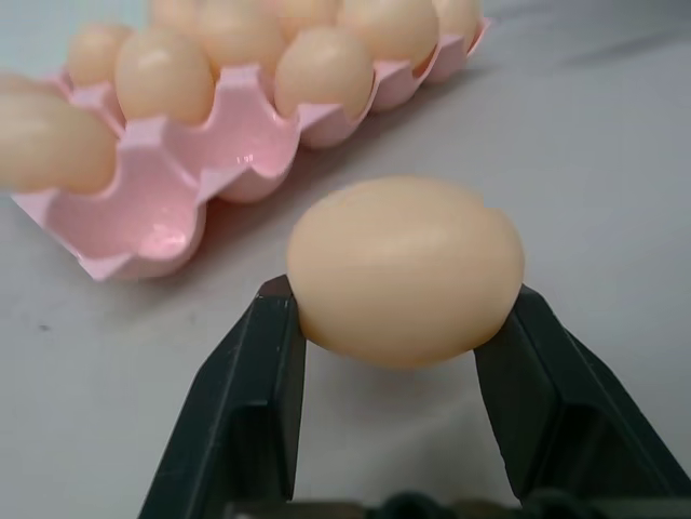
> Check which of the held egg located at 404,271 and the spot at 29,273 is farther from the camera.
The spot at 29,273 lies farther out.
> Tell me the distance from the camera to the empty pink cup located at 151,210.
That's 15.1 centimetres.
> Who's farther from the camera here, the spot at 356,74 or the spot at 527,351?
The spot at 356,74.
